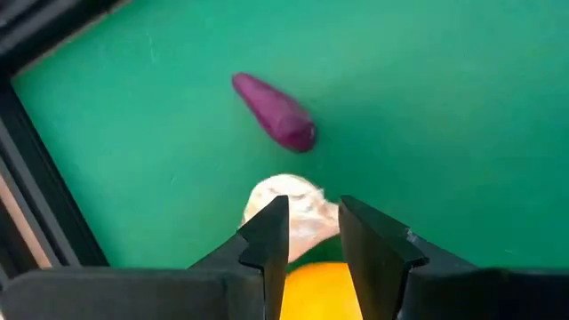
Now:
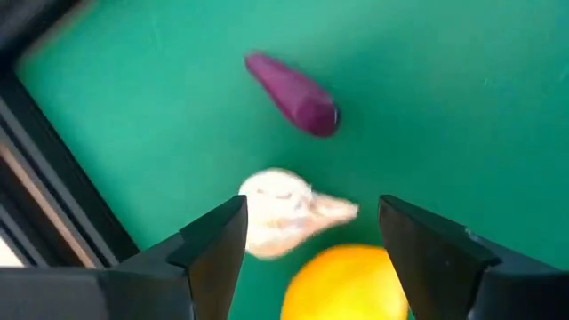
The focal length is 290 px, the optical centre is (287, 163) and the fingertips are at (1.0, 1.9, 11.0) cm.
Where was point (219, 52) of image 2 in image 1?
[209, 72]
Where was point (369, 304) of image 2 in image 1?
[339, 316]
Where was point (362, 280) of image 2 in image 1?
[334, 293]
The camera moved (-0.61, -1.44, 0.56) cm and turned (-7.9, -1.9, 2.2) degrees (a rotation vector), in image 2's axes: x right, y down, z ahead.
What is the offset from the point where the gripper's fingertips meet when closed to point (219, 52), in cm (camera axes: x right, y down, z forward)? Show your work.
Match in image 1: (209, 72)
Lens distortion: small
With the camera's turn undone = (209, 72) rotated by (7.9, 1.9, -2.2) degrees = (211, 30)
Parallax in y = 30 − 52 = -22 px
Pixels from centre = 30 − 163 = -133 px
Depth = (focal length × move down − pixels from centre × move ahead) / parallax = (290 × (-1.44) − (-133) × 0.56) / (-22) = (-417.6 − (-74.48)) / (-22) = -343.12 / (-22) = 15.6 cm
Right of the camera = (x − centre x) × depth / focal length = (219 − 287) × 15.6 / 290 = -3.7 cm
Down from the camera = (y − centre y) × depth / focal length = (52 − 163) × 15.6 / 290 = -6.0 cm
Offset = (right, down, depth) − fingertips = (-3.7, -6.0, 15.6) − (1.0, 1.9, 11.0) = (-4.7, -7.9, 4.6) cm
Is that point where the fingertips would close? no
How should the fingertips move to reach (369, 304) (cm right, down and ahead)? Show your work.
Match in image 1: (339, 316)
Lens distortion: small
With the camera's turn undone = (339, 316) rotated by (7.9, 1.9, -2.2) degrees = (350, 267)
Parallax in y = 267 − 304 = -37 px
Pixels from centre = 267 − 163 = 104 px
Depth = (focal length × move down − pixels from centre × move ahead) / parallax = (290 × (-1.44) − 104 × 0.56) / (-37) = (-417.6 − 58.24) / (-37) = -475.84 / (-37) = 12.9 cm
Right of the camera = (x − centre x) × depth / focal length = (369 − 287) × 12.9 / 290 = 3.6 cm
Down from the camera = (y − centre y) × depth / focal length = (304 − 163) × 12.9 / 290 = 6.3 cm
Offset = (right, down, depth) − fingertips = (3.6, 6.3, 12.9) − (1.0, 1.9, 11.0) = (2.6, 4.4, 1.9) cm
Is that point where the fingertips would close? no
